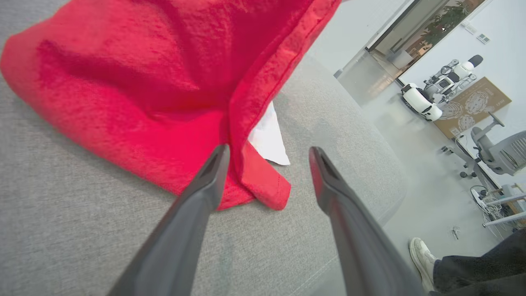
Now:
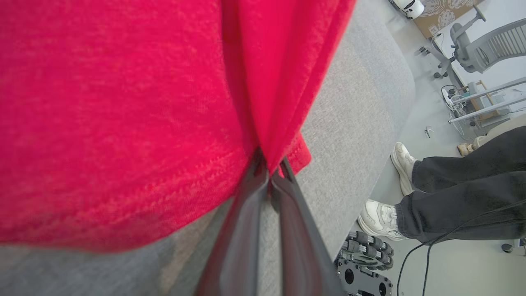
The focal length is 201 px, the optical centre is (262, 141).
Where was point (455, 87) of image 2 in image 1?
[486, 188]
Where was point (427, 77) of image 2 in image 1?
[454, 175]
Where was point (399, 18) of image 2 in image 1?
[418, 120]
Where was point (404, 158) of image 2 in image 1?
[423, 256]
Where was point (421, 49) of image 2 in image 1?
[443, 149]
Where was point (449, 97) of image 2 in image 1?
[481, 198]
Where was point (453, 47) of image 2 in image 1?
[475, 148]
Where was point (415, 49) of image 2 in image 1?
[437, 148]
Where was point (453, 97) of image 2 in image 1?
[485, 199]
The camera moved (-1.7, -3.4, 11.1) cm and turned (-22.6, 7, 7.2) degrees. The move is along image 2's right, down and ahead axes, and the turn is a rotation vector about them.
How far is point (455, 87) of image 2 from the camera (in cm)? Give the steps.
Match in image 1: (486, 188)
Lens distortion: too large to triangulate
Estimated depth: about 190.1 cm
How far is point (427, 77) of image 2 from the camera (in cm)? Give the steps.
Match in image 1: (454, 175)
Lens distortion: too large to triangulate
Estimated depth: about 175.0 cm
